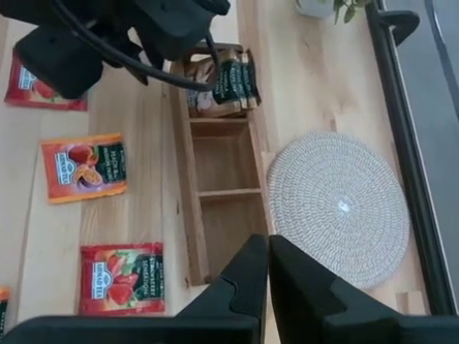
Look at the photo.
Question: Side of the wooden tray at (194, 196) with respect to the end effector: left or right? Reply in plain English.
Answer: To reach the wooden tray at (194, 196), the hand has to go left.

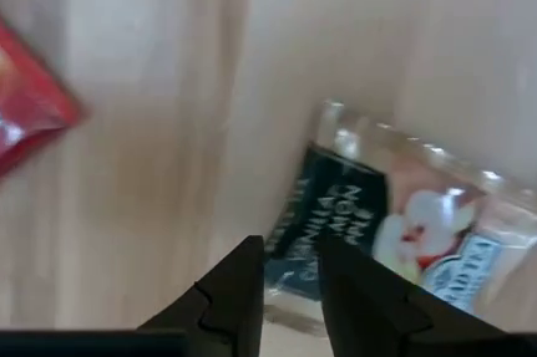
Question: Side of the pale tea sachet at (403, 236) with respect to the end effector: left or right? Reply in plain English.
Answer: To reach the pale tea sachet at (403, 236), the hand has to go right.

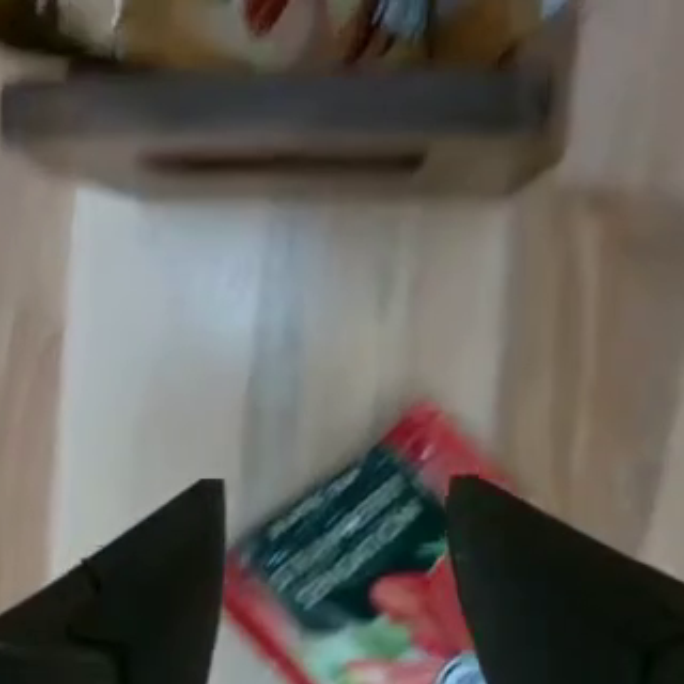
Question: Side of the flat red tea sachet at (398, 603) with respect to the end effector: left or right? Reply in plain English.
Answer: To reach the flat red tea sachet at (398, 603), the hand has to go right.

